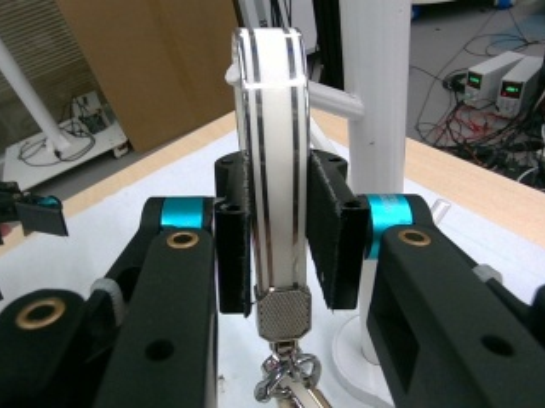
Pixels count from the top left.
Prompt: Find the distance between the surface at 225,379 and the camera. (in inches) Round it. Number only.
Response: 10

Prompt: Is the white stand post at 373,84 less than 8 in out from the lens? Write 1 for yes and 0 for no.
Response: 1

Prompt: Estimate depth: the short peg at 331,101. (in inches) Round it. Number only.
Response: 5

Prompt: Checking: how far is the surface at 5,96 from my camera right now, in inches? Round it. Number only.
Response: 79

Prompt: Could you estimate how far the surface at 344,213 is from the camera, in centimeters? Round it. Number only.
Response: 8

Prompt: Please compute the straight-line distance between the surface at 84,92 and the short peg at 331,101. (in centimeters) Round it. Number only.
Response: 236

